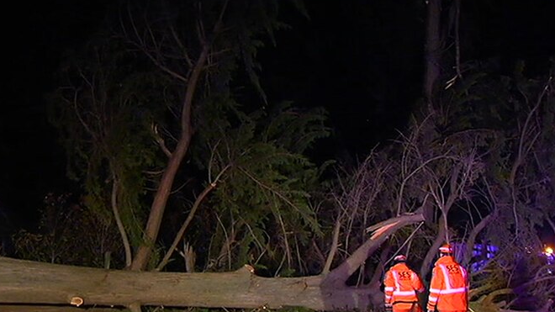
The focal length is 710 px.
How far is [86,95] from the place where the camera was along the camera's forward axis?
33.5 ft

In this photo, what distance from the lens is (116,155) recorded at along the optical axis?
9.98 m

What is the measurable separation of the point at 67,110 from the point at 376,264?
5.28 metres

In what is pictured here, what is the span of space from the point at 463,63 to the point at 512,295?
4594mm

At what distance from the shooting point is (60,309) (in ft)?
30.2

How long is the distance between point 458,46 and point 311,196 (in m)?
4.91

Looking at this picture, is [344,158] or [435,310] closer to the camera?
[435,310]

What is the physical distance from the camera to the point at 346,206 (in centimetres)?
1057

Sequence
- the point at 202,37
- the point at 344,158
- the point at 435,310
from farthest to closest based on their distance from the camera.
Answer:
1. the point at 344,158
2. the point at 202,37
3. the point at 435,310

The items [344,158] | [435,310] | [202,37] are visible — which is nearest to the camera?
[435,310]

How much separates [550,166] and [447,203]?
1.80 m

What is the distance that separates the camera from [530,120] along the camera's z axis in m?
10.9

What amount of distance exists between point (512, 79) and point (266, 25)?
13.3 feet

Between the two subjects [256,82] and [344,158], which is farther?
[344,158]

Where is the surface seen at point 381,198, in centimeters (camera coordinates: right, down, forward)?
(159, 65, 1081)

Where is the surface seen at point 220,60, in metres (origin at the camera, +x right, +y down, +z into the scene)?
(-0.80, -1.34, 9.97)

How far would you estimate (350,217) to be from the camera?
10.5 m

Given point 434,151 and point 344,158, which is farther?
point 344,158

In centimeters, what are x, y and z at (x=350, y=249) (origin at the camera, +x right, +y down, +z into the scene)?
(111, 142, 1073)

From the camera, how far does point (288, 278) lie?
9052 mm

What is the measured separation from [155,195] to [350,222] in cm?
288

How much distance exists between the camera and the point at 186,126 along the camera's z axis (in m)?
10.1

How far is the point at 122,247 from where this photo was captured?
36.6 ft
